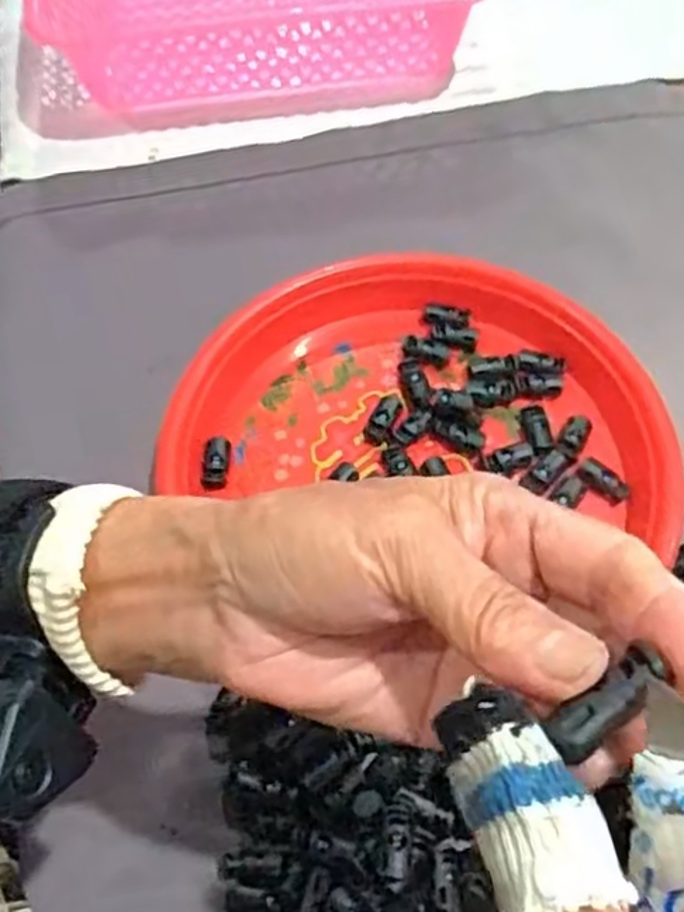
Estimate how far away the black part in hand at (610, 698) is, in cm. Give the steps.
Edge pixels: (555, 749), (660, 663)
Real span ≈ 2.7 cm
Span in pixels = sqrt((660 - 555)^2 + (749 - 663)^2) = 136 px
Focal length ≈ 860 px
Distance = focal length * real span / span in pixels = 860 * 2.7 / 136 = 17.1 cm
